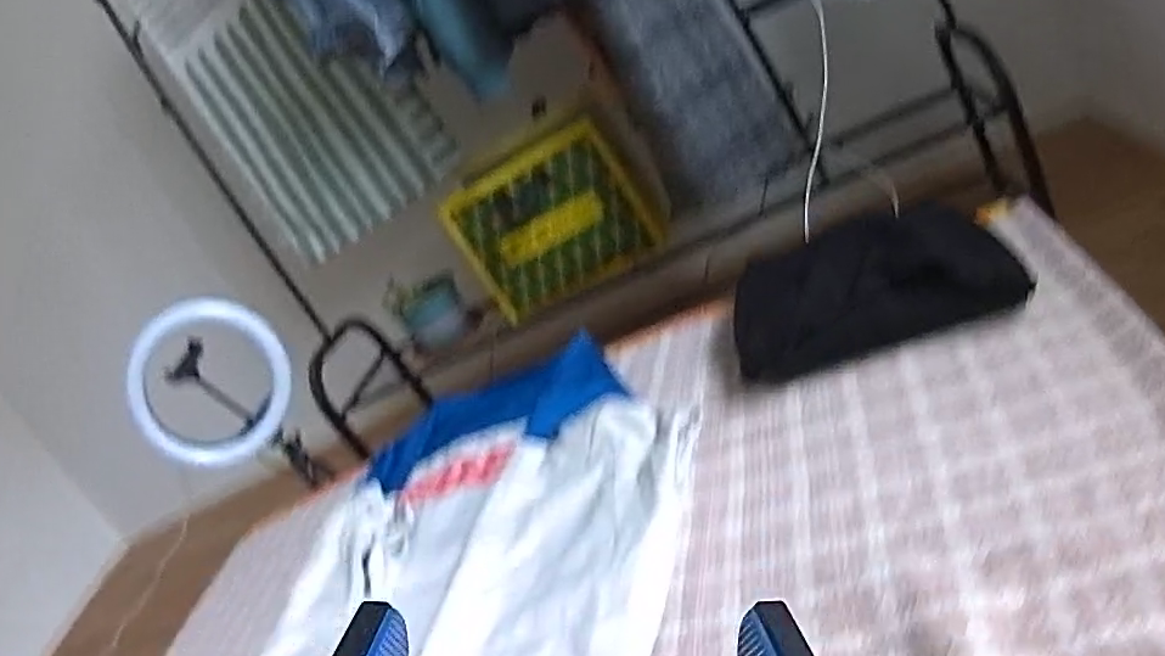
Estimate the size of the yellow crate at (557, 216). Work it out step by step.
Real size ≈ 26.2 cm
Edges: (507, 157), (595, 284)
Size in pixels = √((595 − 507)² + (284 − 157)²) = 155 px
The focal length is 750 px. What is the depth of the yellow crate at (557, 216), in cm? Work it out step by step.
Depth = focal length × real size / size in pixels = 750 × 26.2 / 155 = 126.8 cm
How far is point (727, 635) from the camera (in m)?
0.399
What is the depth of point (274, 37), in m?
1.156
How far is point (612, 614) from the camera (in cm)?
42.4
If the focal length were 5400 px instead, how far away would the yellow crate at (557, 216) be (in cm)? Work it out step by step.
Depth = focal length × real size / size in pixels = 5400 × 26.2 / 155 = 912.8 cm
